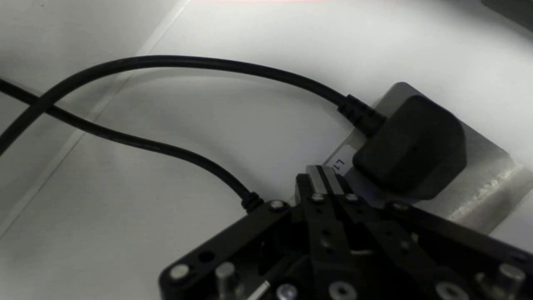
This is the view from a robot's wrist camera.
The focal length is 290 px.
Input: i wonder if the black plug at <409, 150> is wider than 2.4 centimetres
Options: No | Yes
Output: Yes
